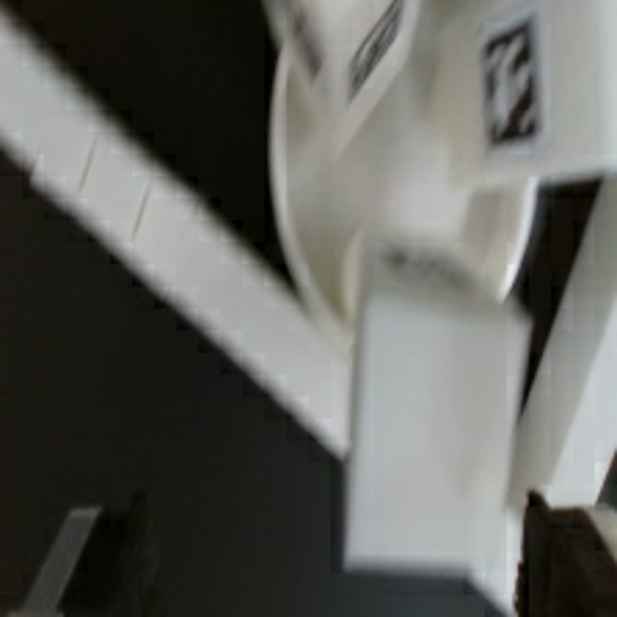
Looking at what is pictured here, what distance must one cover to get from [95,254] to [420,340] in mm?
149

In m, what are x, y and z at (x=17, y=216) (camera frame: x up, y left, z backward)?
(0.020, 0.122, -0.181)

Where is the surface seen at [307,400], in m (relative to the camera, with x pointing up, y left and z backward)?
(-0.021, 0.002, -0.164)

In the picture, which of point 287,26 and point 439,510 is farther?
point 287,26

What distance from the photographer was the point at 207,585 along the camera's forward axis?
0.199 meters

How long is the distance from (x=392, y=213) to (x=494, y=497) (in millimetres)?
103

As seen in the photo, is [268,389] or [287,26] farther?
[268,389]

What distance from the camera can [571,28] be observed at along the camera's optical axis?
4.45 inches

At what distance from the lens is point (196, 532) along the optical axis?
0.644 ft

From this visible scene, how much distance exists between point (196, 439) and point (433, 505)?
12.5 cm

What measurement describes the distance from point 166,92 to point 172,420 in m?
0.079

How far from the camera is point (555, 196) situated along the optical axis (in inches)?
7.85

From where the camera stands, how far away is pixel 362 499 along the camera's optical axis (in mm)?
93

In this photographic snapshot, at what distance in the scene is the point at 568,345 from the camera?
18.9cm

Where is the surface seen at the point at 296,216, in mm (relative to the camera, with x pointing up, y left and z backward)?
(20, 7, -179)

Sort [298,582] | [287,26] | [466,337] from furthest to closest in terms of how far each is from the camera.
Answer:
[298,582], [287,26], [466,337]

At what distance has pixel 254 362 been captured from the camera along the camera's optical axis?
0.529ft

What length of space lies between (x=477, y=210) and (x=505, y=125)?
5.3cm

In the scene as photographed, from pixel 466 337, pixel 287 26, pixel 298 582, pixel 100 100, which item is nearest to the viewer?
pixel 466 337

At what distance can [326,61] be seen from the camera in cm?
12.0

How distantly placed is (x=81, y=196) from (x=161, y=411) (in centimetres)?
6.3

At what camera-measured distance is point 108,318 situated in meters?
0.186

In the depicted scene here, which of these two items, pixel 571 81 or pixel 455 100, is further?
pixel 455 100
